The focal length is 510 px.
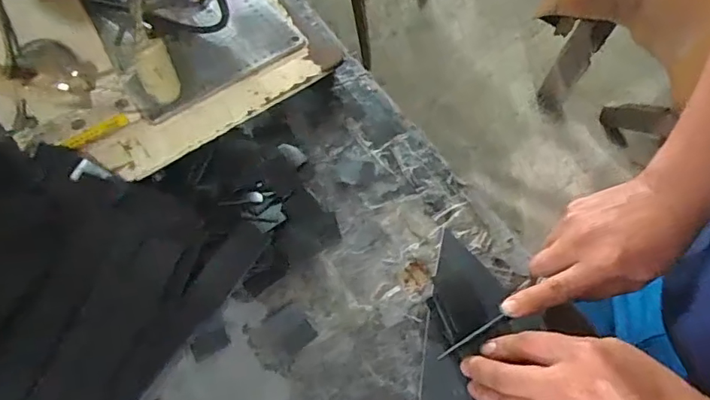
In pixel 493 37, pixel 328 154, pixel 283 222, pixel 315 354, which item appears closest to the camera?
pixel 315 354

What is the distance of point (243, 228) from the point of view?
0.439 meters

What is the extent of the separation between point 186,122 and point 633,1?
3.517ft

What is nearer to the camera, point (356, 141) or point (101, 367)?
point (101, 367)

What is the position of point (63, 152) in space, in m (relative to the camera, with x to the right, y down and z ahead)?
(-0.247, -0.040, 0.434)

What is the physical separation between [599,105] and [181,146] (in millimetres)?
1391

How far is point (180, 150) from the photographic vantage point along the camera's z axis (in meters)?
0.464

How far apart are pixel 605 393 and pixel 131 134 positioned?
16.77 inches

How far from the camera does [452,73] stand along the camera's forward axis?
1617 millimetres

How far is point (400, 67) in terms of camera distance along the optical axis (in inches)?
70.68

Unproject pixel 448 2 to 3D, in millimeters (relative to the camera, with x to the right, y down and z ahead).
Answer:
(330, -696, 1805)

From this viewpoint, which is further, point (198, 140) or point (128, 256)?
point (198, 140)

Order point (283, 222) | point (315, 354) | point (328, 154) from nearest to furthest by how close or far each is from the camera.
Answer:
point (315, 354), point (283, 222), point (328, 154)

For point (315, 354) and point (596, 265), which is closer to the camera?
point (596, 265)

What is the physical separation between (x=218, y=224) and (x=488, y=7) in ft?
5.404

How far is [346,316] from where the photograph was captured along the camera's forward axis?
421mm

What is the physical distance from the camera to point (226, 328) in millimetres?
407

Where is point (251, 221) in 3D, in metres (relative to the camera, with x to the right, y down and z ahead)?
(-0.090, 0.019, 0.445)

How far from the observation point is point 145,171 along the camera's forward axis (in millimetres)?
451

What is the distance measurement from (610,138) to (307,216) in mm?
1308

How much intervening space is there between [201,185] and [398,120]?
0.208m

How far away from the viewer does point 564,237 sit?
1.279 feet

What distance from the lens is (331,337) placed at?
409mm
